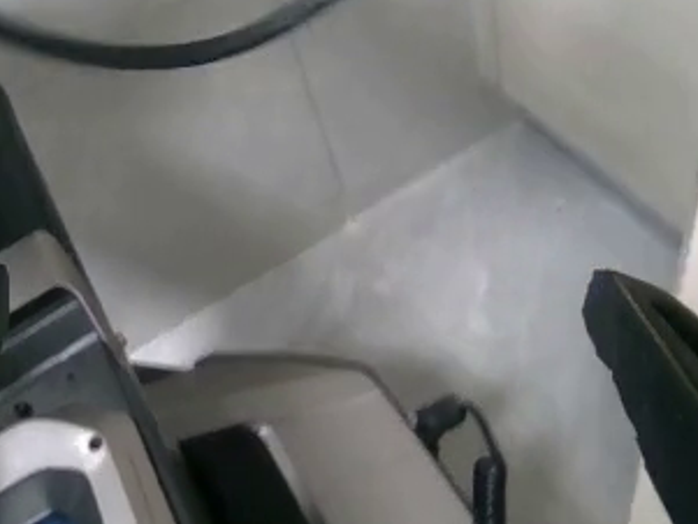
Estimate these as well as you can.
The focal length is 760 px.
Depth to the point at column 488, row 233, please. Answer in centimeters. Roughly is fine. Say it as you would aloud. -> eighty-eight centimetres
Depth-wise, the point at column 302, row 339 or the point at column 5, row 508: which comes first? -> the point at column 5, row 508
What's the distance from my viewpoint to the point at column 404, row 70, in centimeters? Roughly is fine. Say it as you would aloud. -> ninety centimetres
